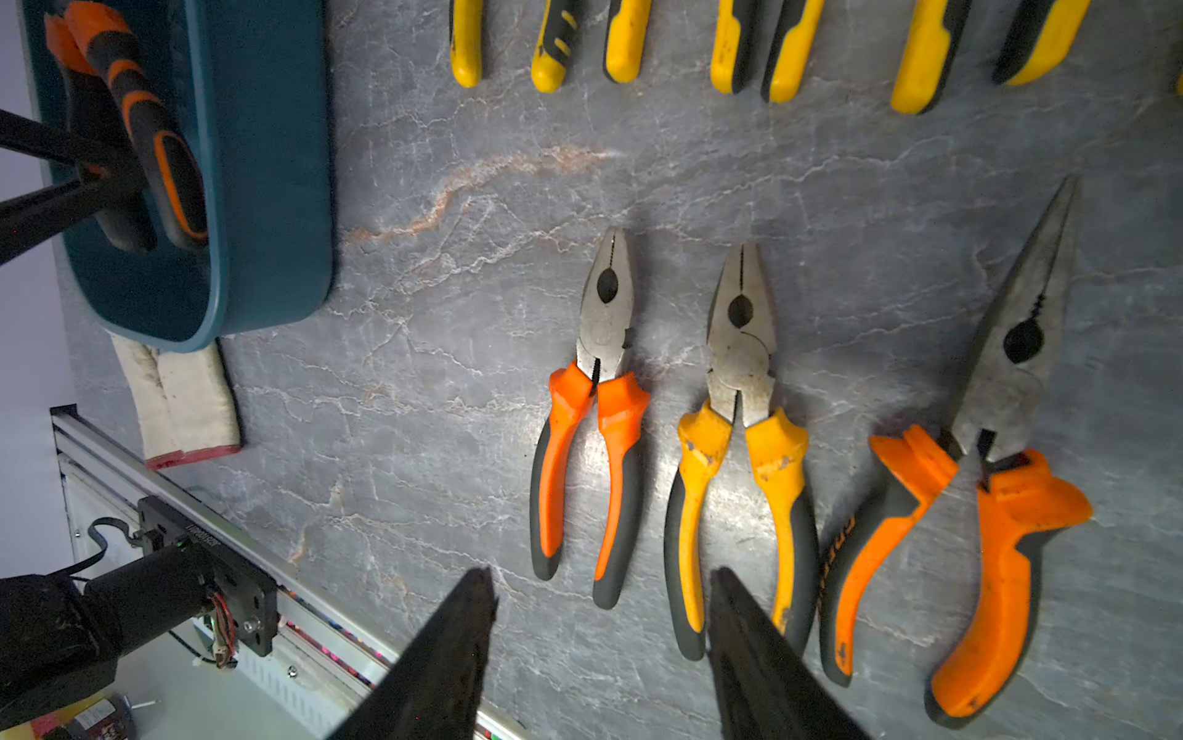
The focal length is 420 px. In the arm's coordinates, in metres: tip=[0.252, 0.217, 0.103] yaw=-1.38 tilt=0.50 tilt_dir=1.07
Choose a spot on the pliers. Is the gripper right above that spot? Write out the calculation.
Pliers: pixel (1029, 504)
Spot straight below the gripper: (674, 464)
Gap right in the picture ≈ 0.104 m
Gap up in the picture ≈ 0.007 m (measured parallel to the ground, though from here the point appears below the landing spot)
Picture right, in the arm's axes = (cos(yaw), sin(yaw)) = (cos(-1.38), sin(-1.38)) = (0.190, -0.982)
Picture up, in the arm's axes = (-sin(yaw), cos(yaw)) = (0.982, 0.190)
Move = gap right × picture right + gap up × picture up = 0.104 × (0.190, -0.982) + 0.007 × (0.982, 0.190) = (0.027, -0.101) m
New position = tip + move = (0.252, 0.217) + (0.027, -0.101) = (0.279, 0.116) m
Distance to move = √(0.027² + (-0.101)²) = 0.105 m
Lined up (within 0.02 m)? 0.105 ≥ 0.02, so no
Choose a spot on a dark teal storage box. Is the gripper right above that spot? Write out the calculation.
Dark teal storage box: pixel (231, 55)
Spot straight below the gripper: (674, 464)
Gap right in the picture ≈ -0.188 m
Gap up in the picture ≈ 0.157 m
Picture right, in the arm's axes = (cos(yaw), sin(yaw)) = (cos(-1.38), sin(-1.38)) = (0.190, -0.982)
Picture up, in the arm's axes = (-sin(yaw), cos(yaw)) = (0.982, 0.190)
Move = gap right × picture right + gap up × picture up = -0.188 × (0.190, -0.982) + 0.157 × (0.982, 0.190) = (0.118, 0.214) m
New position = tip + move = (0.252, 0.217) + (0.118, 0.214) = (0.370, 0.431) m
Distance to move = √(0.118² + 0.214²) = 0.244 m
Lined up (within 0.02 m)? 0.244 ≥ 0.02, so no
